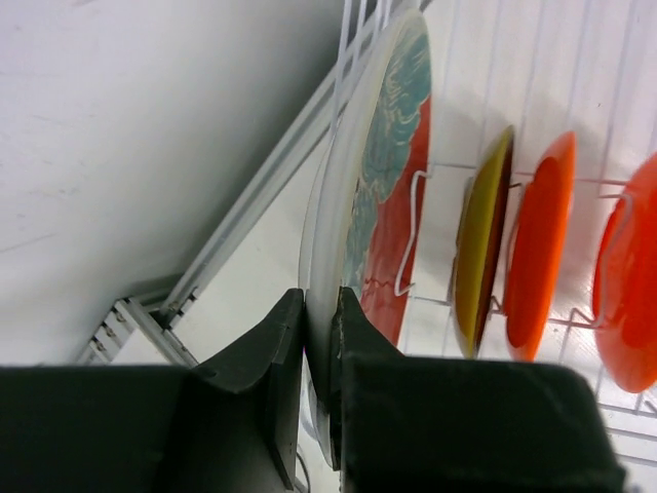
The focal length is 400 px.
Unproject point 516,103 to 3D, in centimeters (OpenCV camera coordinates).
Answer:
(16.1, -11.5, 33.9)

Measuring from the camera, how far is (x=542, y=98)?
0.332 metres

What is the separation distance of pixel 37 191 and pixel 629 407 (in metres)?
0.523

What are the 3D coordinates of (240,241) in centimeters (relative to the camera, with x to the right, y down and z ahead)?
(-9.6, 0.2, 45.1)

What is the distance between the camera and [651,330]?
21.3 cm

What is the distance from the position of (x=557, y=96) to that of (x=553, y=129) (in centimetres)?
2.7

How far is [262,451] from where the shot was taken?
0.065 meters

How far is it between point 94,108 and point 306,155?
18.9cm

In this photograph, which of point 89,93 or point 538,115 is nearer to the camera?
point 89,93

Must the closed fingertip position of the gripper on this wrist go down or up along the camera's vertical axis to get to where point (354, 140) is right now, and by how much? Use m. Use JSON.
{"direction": "up", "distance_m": 0.049}

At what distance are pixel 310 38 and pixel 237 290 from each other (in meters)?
0.284

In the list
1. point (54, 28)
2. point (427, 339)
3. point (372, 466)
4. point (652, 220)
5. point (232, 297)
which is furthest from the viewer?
point (232, 297)

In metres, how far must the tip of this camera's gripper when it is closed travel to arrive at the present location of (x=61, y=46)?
0.243

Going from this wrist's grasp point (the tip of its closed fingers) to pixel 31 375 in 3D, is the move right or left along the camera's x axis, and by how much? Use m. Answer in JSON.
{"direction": "left", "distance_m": 0.020}

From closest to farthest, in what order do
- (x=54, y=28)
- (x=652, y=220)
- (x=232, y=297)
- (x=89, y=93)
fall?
(x=652, y=220) → (x=54, y=28) → (x=89, y=93) → (x=232, y=297)

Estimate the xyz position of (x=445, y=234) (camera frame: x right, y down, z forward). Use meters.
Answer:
(0.109, -0.005, 0.370)

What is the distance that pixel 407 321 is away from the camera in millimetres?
388

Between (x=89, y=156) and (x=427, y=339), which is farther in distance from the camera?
(x=427, y=339)

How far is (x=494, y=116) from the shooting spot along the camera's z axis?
0.346 metres

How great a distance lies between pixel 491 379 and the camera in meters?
0.034

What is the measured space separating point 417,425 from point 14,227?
408 mm

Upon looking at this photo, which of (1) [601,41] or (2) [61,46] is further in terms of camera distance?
(1) [601,41]

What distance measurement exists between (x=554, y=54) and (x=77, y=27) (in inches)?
13.92

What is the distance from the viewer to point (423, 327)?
0.384 metres

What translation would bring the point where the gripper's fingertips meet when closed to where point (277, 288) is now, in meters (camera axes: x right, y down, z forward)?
(-0.047, 0.036, 0.289)

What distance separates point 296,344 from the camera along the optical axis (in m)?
0.107

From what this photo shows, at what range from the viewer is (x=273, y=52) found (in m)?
0.409
